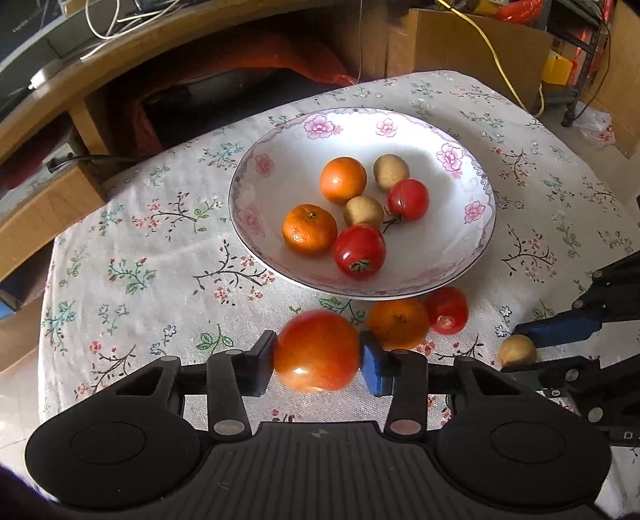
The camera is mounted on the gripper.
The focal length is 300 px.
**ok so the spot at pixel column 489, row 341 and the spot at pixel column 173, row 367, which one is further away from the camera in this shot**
spot at pixel column 489, row 341

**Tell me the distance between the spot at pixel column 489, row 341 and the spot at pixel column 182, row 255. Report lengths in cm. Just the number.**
21.7

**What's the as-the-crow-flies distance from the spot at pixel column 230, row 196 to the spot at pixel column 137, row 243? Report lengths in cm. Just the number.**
9.8

